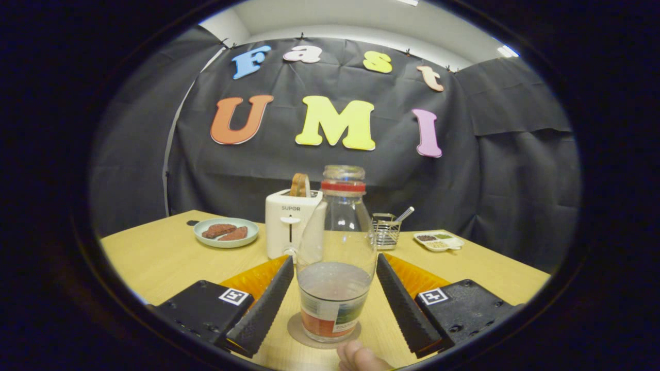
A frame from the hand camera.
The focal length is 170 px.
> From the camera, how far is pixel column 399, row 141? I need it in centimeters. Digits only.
68.6
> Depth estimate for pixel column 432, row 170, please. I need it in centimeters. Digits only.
71.2
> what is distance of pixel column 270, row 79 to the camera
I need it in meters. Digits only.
0.631
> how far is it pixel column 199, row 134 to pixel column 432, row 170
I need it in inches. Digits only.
45.8
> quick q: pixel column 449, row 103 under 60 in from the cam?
Yes
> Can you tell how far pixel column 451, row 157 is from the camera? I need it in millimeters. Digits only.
727
